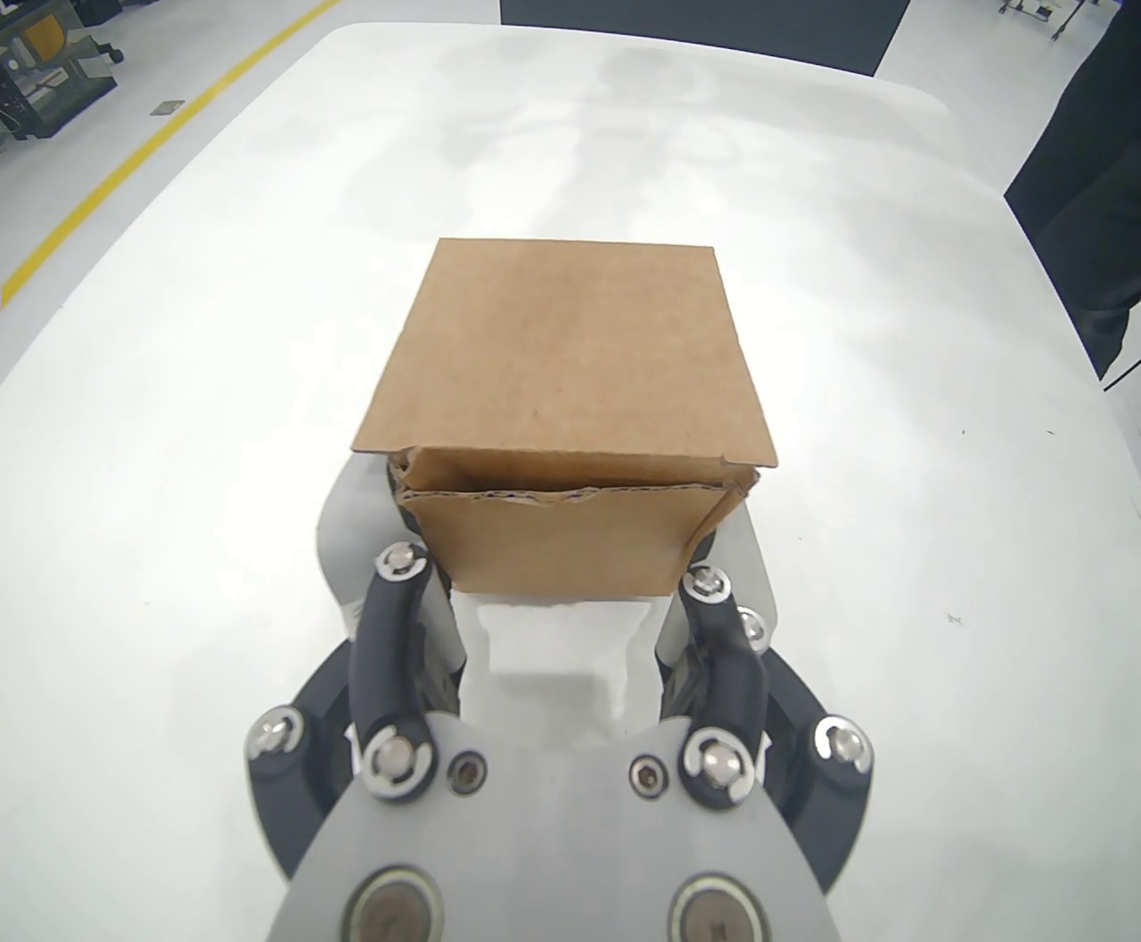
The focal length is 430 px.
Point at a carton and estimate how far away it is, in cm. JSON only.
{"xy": [562, 358], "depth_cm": 9.5}
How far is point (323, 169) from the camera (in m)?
0.271
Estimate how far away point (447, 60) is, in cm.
34.3
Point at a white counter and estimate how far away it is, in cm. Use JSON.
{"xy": [180, 447], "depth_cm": 18.2}
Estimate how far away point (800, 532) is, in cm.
17.0
